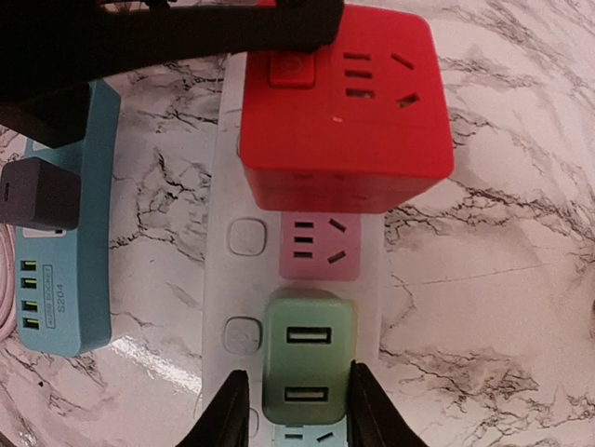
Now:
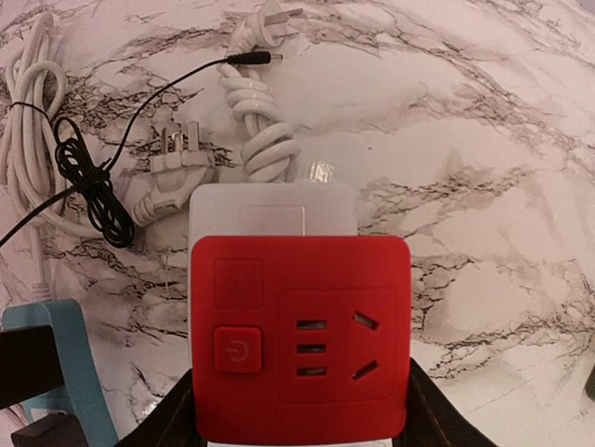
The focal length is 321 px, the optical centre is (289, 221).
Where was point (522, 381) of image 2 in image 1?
[537, 261]
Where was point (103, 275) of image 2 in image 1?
[155, 71]
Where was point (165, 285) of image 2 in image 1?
[215, 81]
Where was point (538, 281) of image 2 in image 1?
[549, 169]
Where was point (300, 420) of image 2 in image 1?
moved
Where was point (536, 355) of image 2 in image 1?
[550, 239]
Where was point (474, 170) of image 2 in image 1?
[492, 63]
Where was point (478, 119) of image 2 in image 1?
[498, 34]
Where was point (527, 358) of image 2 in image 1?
[542, 237]
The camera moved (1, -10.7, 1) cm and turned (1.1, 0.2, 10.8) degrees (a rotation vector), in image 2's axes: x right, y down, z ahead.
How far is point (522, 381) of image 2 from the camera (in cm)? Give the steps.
Same point in image 1: (537, 261)
Lens distortion: too large to triangulate
Depth ≈ 15.4 cm
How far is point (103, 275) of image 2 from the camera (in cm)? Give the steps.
Same point in image 1: (155, 71)
Lens distortion: too large to triangulate
Depth ≈ 17.0 cm
